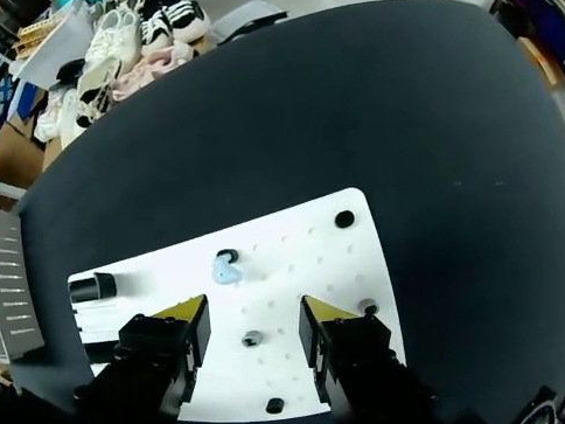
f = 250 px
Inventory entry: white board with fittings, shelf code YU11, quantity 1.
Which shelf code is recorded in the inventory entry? Shelf code YU11
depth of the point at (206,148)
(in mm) 190
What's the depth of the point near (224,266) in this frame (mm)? 134
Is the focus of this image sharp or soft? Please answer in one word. Soft
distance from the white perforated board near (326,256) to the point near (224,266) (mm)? 66
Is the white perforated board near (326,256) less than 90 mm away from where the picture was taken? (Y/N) N
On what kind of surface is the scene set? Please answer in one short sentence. The scene is set on a dark, smooth tabletop.
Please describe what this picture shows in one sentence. The picture shows a two-fingered gripper above a white board that holds a pale-blue item and several small dark pieces, with shoes and other items visible in the background.
